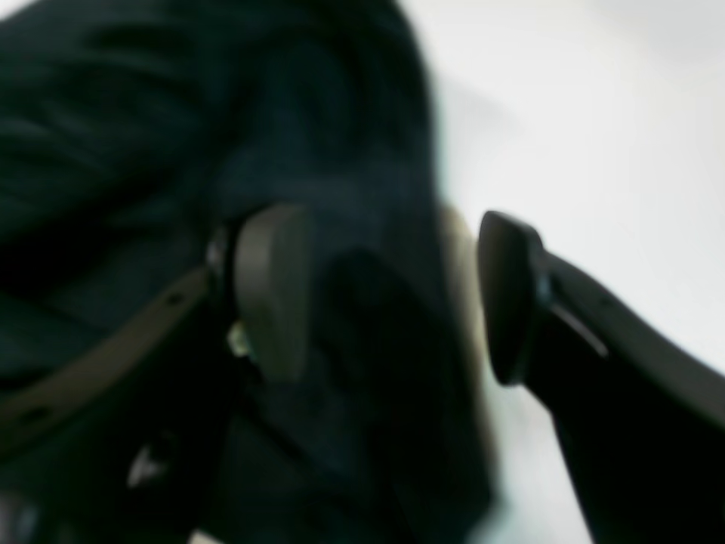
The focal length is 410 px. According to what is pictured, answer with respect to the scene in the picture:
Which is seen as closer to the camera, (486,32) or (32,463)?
(32,463)

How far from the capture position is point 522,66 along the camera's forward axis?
11.0 cm

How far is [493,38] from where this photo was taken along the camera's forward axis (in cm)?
11.1

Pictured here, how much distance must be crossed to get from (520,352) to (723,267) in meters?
0.067

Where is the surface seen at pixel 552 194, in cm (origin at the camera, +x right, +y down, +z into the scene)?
(5.1, -2.1, 10.7)

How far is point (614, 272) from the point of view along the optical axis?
4.09 inches

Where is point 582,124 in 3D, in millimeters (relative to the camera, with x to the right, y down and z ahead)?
(59, -40, 107)

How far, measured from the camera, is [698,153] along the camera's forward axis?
0.333ft

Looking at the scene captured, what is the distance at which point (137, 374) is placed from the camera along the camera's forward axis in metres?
0.064

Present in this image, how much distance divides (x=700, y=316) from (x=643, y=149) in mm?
46

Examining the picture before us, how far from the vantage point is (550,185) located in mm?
108

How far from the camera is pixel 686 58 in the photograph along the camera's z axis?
0.103 meters

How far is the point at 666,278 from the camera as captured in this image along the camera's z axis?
0.102 m

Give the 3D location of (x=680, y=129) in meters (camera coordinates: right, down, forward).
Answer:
(0.084, -0.037, 0.102)

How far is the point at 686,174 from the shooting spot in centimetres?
10.2

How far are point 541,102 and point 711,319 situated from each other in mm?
71

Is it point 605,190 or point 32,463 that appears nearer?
point 32,463

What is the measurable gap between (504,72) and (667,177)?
0.168ft

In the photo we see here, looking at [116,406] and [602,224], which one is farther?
[602,224]
